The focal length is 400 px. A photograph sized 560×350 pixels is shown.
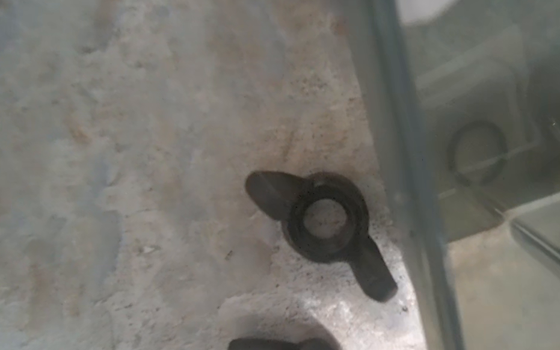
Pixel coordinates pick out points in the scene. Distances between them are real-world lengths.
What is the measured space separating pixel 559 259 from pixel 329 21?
0.07m

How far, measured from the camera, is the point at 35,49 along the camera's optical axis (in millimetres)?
97

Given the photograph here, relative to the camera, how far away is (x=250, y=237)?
4.11 inches

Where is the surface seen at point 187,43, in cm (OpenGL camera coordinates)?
(-1.8, 2.6, -9.5)

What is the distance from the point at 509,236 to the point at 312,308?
0.182 ft

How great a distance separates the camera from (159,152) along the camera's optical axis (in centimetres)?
10.1

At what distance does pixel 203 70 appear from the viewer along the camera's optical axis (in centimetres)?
9.6

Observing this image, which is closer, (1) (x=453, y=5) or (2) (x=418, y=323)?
(1) (x=453, y=5)

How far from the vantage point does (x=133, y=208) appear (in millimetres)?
104

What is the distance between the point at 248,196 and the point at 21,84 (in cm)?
5.0

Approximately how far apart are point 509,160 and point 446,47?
1.24 inches

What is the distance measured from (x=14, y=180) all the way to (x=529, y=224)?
0.12 m

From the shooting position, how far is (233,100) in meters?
0.10

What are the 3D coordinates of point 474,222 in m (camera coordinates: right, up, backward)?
(0.052, -0.012, -0.098)

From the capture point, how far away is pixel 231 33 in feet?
0.31

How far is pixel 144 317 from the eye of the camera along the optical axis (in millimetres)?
111

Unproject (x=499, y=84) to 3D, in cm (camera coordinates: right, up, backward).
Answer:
(5.3, 2.0, -8.9)

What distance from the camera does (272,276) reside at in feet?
0.35
